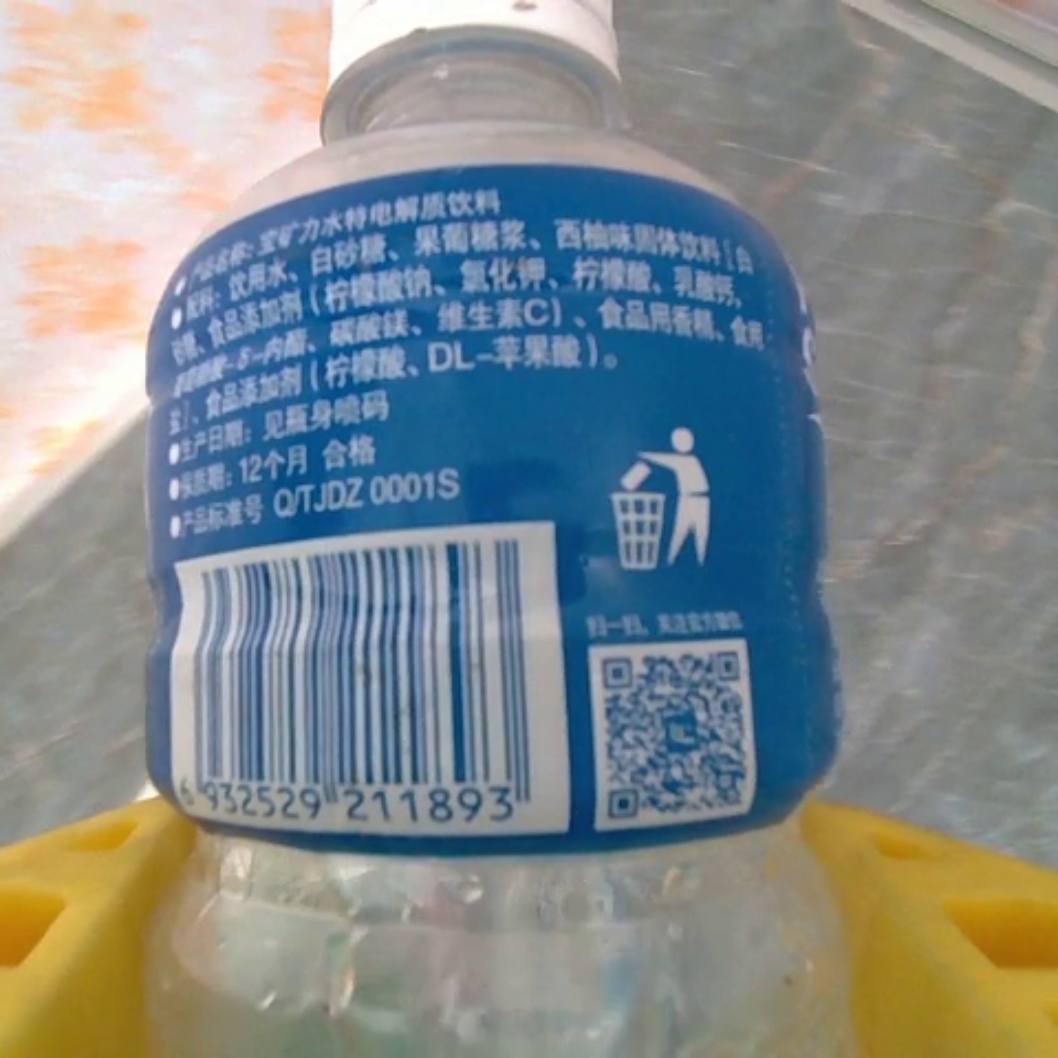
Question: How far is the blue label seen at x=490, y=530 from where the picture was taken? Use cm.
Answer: 6.0

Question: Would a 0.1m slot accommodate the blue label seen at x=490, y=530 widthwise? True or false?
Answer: True

